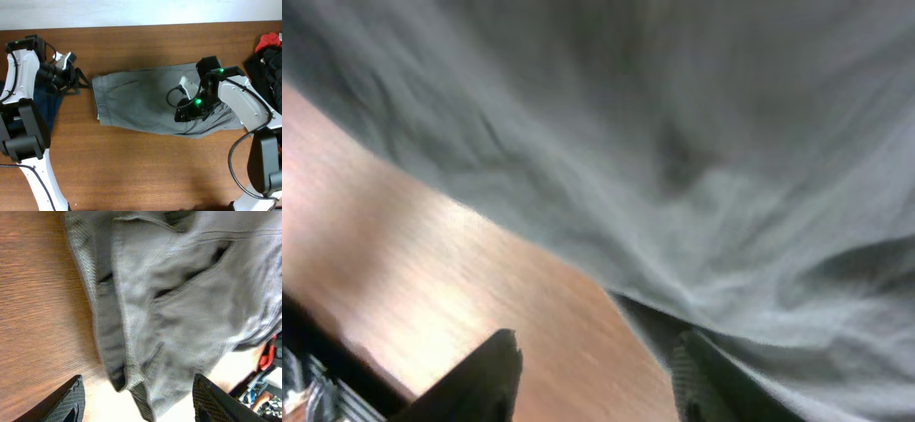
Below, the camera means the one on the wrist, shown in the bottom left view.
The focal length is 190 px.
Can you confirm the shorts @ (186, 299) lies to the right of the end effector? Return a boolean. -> True
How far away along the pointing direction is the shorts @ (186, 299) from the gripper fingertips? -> Something like 15.1 centimeters.
